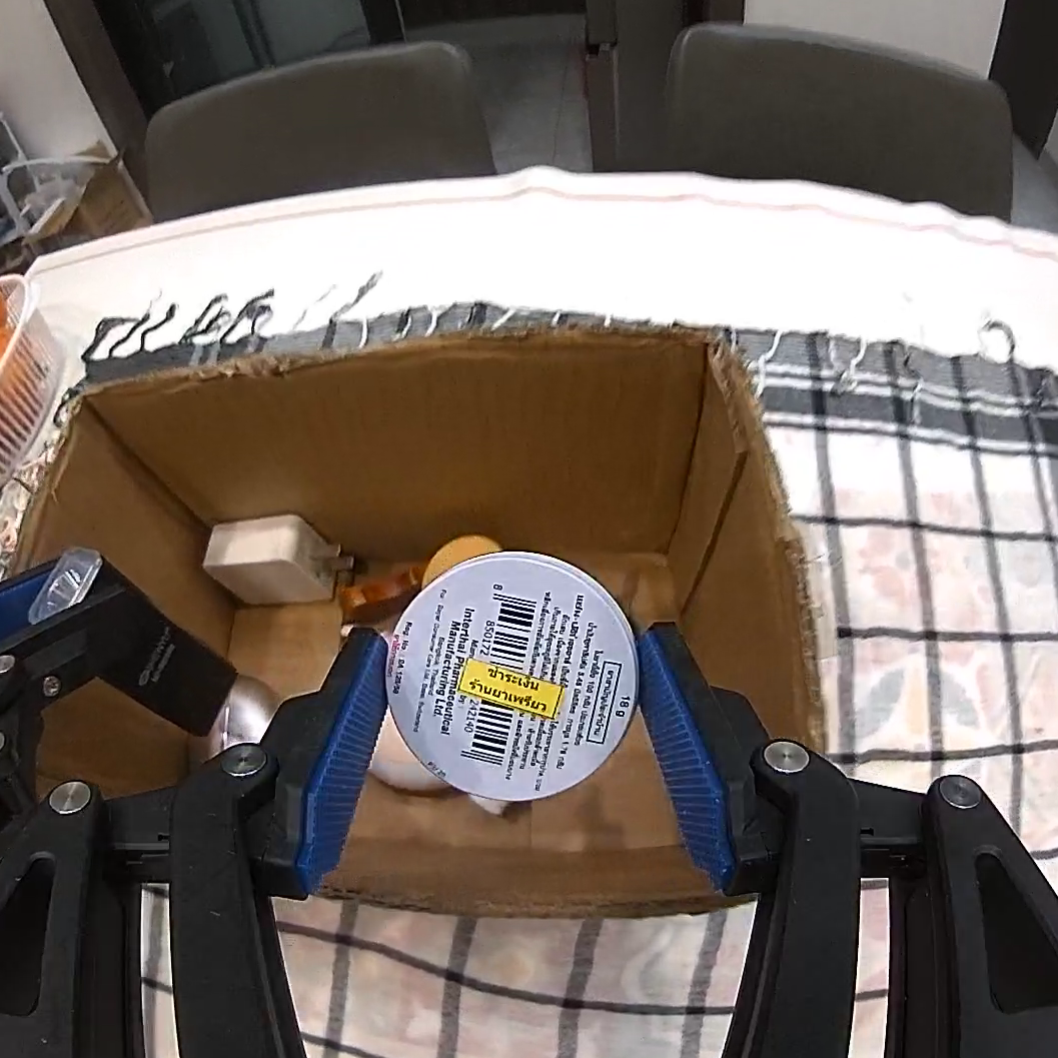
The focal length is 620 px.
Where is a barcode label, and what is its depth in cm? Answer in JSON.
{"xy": [513, 625], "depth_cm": 11.3}
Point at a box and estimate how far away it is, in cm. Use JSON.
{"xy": [620, 453], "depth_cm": 21.7}
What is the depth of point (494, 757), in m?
0.11
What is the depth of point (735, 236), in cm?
40.9
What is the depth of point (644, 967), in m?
0.20
